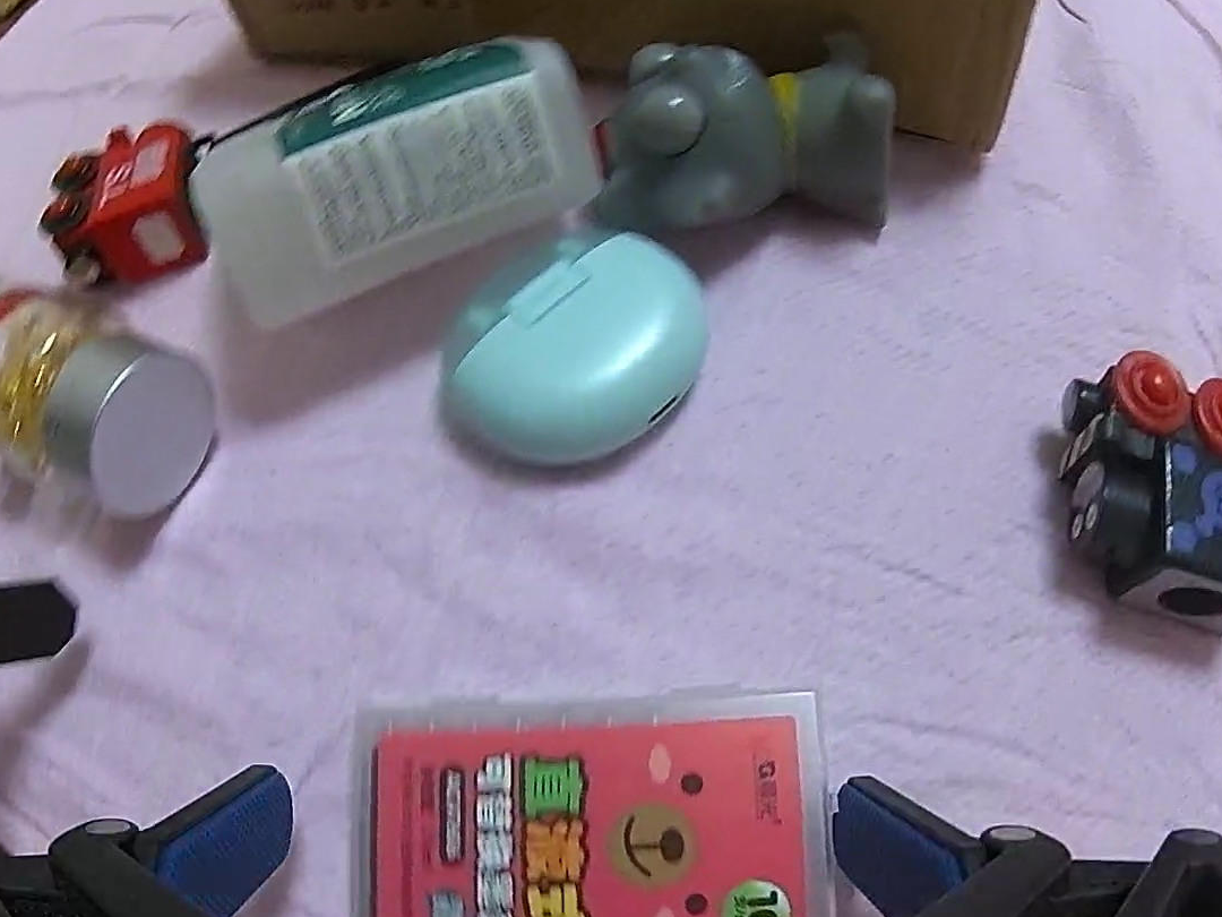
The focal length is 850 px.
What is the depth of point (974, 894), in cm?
7.4
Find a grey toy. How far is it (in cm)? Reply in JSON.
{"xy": [742, 137], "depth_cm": 16.5}
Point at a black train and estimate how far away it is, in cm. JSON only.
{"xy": [1172, 511], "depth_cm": 13.3}
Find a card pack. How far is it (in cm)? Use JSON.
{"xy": [595, 856], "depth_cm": 14.3}
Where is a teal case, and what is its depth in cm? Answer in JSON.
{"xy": [578, 352], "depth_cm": 16.5}
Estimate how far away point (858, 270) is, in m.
0.189
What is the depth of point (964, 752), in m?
0.151
